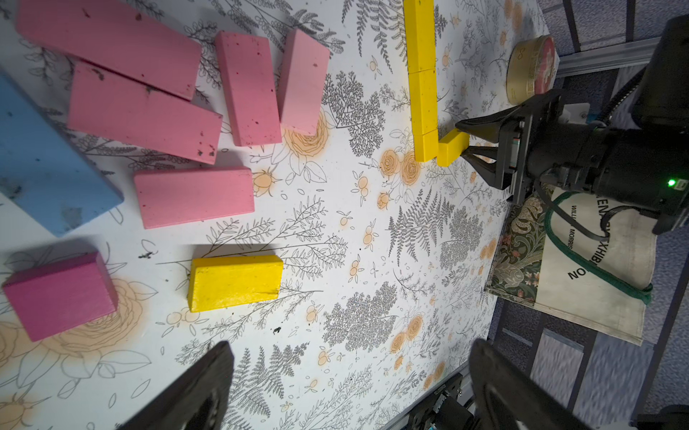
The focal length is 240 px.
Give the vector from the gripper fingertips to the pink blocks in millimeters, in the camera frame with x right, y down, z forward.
(-63, -122, 54)

